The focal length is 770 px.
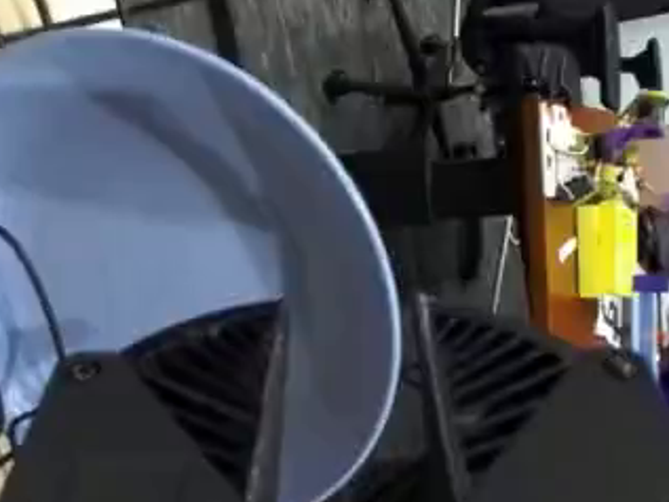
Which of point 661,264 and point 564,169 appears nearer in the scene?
point 564,169

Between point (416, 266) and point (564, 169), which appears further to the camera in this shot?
point (416, 266)

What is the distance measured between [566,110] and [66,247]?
1.235m

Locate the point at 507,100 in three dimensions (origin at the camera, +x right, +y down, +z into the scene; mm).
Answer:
(439, -384, 1958)

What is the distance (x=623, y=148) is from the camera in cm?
133.0

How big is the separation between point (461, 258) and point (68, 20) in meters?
2.670

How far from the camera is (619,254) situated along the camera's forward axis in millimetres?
1457

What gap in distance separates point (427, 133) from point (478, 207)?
3.750ft

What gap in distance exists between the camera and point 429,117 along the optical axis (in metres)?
2.510

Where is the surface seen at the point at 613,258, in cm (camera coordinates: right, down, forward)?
(52.1, 1.4, 143.8)

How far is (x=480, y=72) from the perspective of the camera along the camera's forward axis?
208.0cm

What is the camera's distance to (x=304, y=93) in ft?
6.952

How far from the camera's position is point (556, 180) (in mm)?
1299

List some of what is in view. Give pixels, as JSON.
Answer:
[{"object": "plate", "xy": [148, 247]}]

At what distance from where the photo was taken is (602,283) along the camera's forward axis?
4.751 ft

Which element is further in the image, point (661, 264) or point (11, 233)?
point (661, 264)

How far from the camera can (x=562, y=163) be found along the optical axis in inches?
51.13

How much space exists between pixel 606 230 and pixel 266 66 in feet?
3.223
